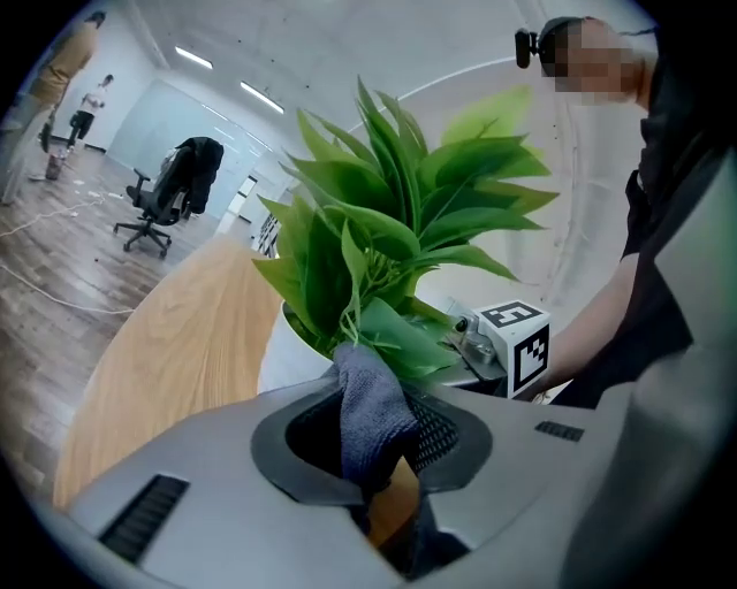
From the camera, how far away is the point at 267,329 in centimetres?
28.4
